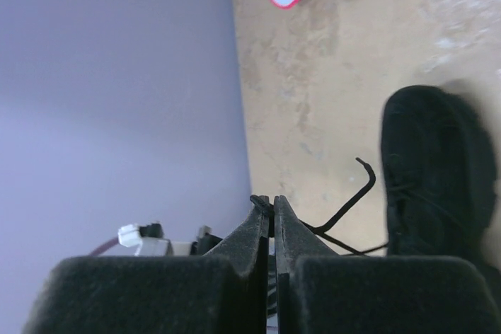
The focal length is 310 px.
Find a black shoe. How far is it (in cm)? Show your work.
Position in the image: (439, 165)
Edge pixels: (387, 223), (494, 204)
Apparent span = √((494 - 387)² + (223 - 204)²) = 109 px
Actual span ≈ 9.4 cm
Distance from the camera = focal length × actual span / apparent span = 310 × 9.4 / 109 = 26.7 cm
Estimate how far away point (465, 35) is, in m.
0.275
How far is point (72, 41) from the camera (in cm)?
65.4
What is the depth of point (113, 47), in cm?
68.9
